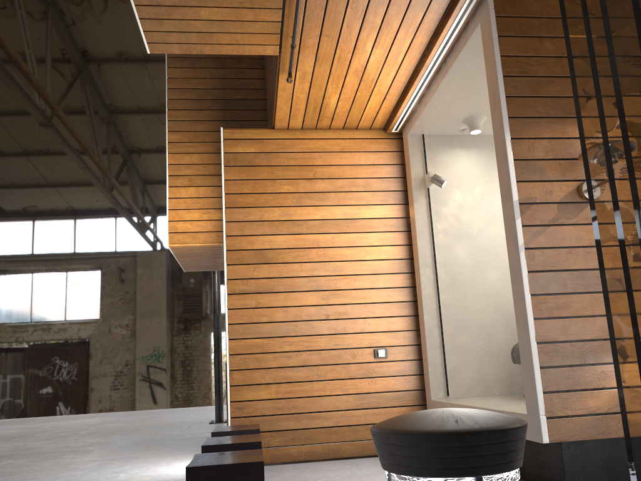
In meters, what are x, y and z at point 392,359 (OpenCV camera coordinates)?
(0.65, 0.82, 5.02)

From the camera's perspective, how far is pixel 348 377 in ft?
16.2

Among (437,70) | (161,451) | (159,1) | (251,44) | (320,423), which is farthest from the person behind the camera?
(161,451)

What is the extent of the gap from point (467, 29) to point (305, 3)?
112 centimetres

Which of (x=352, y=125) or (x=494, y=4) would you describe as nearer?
(x=494, y=4)

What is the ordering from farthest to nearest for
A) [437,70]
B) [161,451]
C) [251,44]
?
[161,451]
[437,70]
[251,44]

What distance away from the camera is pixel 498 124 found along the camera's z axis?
3.36 meters

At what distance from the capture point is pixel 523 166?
3.26 m

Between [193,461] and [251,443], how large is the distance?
24.4 inches

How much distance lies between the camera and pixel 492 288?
5068 mm

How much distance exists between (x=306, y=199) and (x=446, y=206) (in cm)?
130

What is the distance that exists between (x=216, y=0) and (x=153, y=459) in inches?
167

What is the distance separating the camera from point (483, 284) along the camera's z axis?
5.06 meters

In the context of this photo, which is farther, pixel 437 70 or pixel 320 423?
pixel 320 423

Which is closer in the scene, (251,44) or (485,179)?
(251,44)

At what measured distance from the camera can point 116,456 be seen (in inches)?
233

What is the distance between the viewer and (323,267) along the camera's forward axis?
5.10m

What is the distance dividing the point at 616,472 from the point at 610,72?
10.0 ft

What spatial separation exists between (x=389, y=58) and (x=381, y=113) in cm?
91

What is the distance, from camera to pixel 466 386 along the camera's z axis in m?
4.87

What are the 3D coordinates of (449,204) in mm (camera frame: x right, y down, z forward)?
(1206, -594, 5172)

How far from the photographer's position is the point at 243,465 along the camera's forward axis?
2461 millimetres

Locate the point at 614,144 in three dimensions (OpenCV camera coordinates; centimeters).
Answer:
(40, -17, 76)
